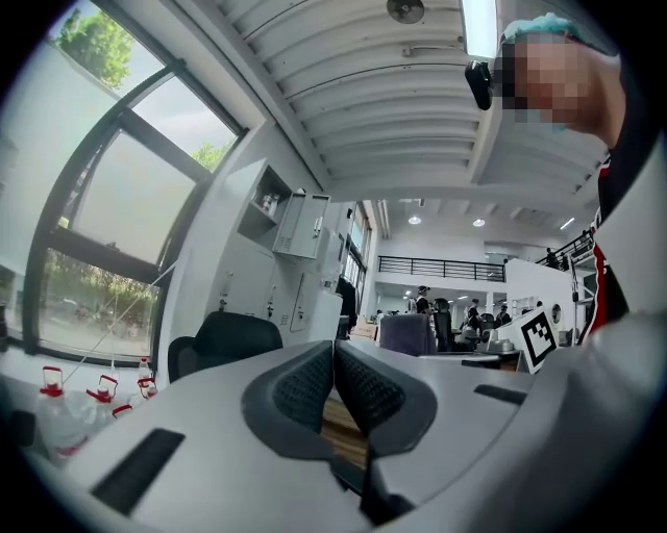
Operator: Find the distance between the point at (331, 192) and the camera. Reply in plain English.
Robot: Looks like 220 cm.
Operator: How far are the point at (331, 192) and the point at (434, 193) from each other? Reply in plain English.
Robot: Around 140 cm, point to point.
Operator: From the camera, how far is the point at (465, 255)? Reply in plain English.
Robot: Maybe 524 cm.
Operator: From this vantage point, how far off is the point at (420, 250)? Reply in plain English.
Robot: Estimated at 579 cm.
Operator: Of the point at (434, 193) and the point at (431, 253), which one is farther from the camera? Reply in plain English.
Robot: My answer is the point at (431, 253).
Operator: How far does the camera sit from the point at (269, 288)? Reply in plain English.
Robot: Looks like 86 cm.
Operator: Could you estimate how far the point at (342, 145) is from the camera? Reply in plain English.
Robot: It's 164 cm away.
